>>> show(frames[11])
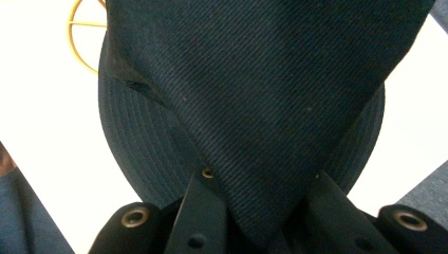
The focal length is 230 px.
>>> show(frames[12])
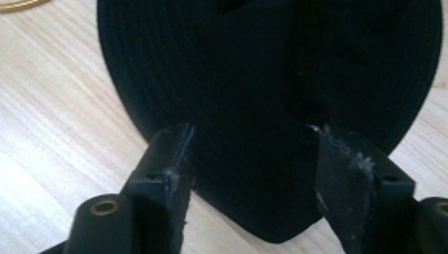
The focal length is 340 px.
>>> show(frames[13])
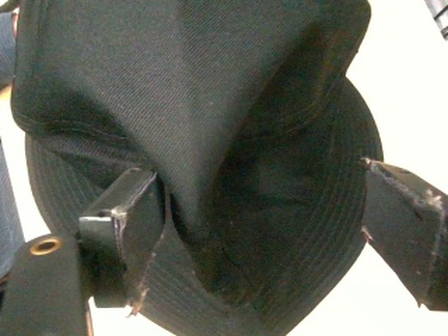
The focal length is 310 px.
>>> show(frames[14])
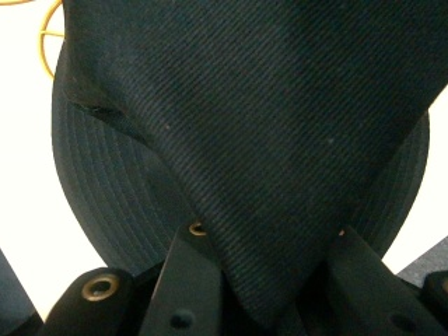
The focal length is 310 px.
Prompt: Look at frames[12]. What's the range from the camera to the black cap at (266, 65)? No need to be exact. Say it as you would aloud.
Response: twenty-one centimetres

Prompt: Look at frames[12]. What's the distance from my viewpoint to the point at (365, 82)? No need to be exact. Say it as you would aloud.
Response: twenty-three centimetres

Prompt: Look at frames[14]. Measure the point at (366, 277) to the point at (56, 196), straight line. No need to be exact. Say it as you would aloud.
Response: thirty-seven centimetres

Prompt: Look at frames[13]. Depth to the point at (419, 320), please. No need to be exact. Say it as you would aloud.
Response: thirty-three centimetres

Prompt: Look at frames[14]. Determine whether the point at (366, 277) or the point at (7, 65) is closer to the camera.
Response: the point at (366, 277)

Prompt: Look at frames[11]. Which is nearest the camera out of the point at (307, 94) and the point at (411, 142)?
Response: the point at (307, 94)

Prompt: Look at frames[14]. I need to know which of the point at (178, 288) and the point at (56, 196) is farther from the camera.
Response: the point at (56, 196)

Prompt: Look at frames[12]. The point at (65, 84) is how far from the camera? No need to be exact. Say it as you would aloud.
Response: twenty-two centimetres

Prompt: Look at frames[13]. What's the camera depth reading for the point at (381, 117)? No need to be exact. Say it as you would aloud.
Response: thirty-seven centimetres

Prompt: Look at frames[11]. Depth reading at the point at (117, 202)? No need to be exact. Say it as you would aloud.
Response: thirty-one centimetres

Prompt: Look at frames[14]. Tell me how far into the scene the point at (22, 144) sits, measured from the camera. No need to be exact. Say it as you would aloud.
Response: thirty-six centimetres

